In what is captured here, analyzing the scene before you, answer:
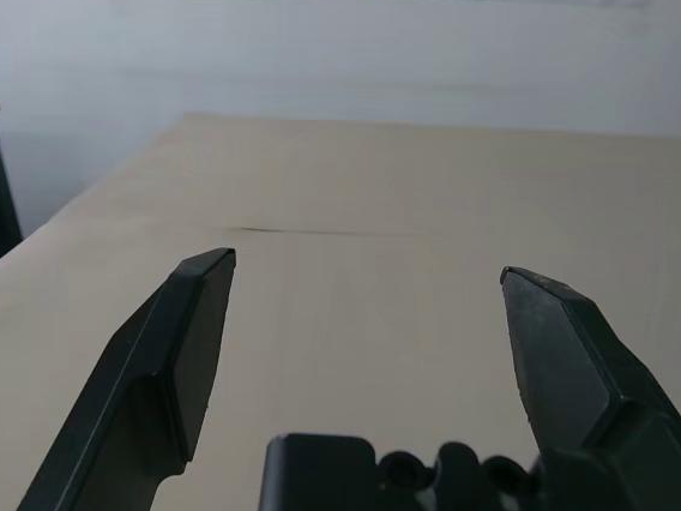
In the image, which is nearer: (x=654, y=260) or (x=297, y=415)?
(x=297, y=415)

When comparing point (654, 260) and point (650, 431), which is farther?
point (654, 260)

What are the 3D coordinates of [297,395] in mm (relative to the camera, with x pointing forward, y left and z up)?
(260, 23, -77)

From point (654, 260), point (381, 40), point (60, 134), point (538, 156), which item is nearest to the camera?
point (654, 260)

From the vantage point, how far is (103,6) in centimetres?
115.2

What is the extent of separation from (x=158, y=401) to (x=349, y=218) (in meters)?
0.42

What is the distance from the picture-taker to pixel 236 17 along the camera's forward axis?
1.10 metres

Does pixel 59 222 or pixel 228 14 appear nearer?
pixel 59 222

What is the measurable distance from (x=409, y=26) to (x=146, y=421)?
1105mm

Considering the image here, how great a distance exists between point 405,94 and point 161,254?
0.82 metres

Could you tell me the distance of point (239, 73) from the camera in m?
1.16

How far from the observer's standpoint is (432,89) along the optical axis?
1069 millimetres

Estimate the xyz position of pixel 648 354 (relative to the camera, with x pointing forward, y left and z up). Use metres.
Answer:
(0.293, -0.190, -0.061)

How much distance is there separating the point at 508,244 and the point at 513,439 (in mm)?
238

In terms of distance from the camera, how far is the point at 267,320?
0.33 metres

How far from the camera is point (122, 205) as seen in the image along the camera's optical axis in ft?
1.72

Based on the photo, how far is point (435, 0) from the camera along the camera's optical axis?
3.296ft

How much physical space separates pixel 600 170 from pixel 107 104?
1.20 metres

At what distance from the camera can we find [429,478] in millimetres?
61

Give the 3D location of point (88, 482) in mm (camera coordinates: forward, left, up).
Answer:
(62, 33, -30)

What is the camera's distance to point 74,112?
128.7 cm

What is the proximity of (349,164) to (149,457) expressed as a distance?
0.61 metres

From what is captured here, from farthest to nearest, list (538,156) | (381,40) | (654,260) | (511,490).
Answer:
1. (381,40)
2. (538,156)
3. (654,260)
4. (511,490)
